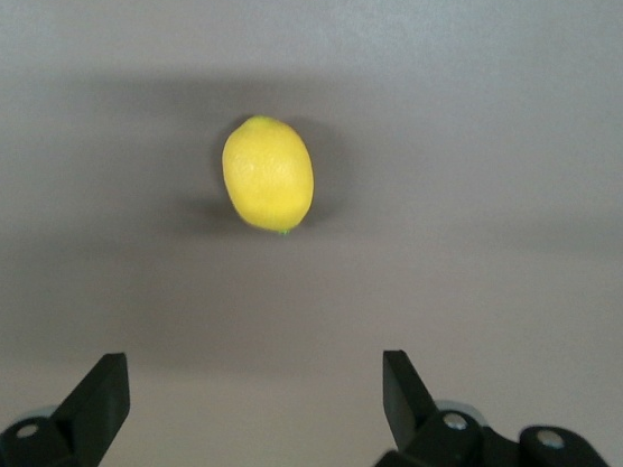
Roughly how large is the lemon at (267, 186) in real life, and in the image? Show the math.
True size ≈ 8.1 cm
Edges: (267, 117), (267, 229)
Size in the image = 229 - 117 = 112 px
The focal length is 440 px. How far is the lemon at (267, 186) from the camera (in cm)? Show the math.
Depth = focal length · true size / size in the image = 440 · 8.1 / 112 = 31.8 cm
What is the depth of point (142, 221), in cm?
36.7
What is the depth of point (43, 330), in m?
0.41
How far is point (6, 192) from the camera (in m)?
0.36
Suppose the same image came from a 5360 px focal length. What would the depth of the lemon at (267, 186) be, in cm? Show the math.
Depth = focal length · true size / size in the image = 5360 · 8.1 / 112 = 387.6 cm
